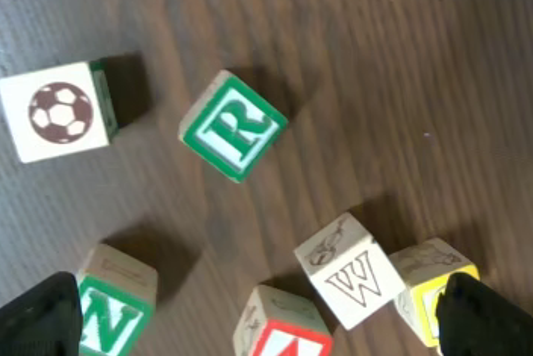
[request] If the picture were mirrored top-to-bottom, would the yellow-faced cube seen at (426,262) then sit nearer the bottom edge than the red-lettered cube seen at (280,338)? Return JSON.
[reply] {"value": "yes"}
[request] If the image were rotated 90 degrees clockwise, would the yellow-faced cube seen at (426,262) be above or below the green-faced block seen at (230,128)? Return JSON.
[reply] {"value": "below"}
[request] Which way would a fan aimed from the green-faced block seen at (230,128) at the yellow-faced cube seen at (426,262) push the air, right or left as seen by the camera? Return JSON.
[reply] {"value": "right"}
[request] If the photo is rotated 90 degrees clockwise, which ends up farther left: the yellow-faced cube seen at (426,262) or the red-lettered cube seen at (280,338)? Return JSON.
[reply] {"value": "the red-lettered cube"}
